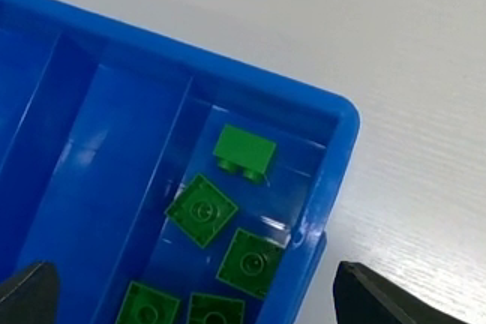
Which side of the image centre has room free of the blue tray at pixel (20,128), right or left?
Right.
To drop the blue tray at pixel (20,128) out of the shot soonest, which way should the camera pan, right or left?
Right.
